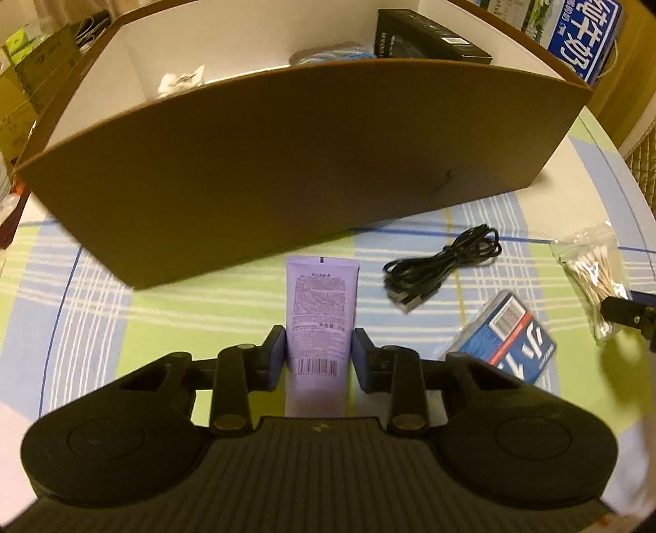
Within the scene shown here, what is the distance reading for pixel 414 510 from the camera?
0.04m

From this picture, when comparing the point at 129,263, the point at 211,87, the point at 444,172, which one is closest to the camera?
the point at 211,87

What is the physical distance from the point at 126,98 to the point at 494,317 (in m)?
0.32

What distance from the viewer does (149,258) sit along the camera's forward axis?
5.92 inches

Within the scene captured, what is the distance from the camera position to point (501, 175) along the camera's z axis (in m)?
0.19

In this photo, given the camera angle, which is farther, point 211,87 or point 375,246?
point 375,246

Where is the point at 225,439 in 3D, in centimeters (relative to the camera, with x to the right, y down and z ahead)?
(-2.0, 3.8, 5.5)

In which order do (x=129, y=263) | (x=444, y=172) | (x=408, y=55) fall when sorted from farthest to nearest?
(x=408, y=55)
(x=444, y=172)
(x=129, y=263)

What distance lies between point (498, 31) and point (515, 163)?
0.443ft

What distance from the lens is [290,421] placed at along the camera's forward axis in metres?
0.06

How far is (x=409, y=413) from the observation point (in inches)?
2.47

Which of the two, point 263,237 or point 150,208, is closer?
point 150,208

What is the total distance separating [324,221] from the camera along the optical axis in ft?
0.58

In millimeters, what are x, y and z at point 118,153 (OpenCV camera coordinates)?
(-74, -40, 89)

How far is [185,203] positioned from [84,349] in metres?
0.14

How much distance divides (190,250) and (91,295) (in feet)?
0.32

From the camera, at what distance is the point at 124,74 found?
0.19 metres

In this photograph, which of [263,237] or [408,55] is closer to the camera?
[263,237]

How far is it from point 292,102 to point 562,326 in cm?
22.7

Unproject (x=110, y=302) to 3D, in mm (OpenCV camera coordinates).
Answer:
(-144, 27, 172)

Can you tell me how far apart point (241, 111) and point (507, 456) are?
125 millimetres

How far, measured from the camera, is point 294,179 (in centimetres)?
13.7

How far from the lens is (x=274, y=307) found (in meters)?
0.18
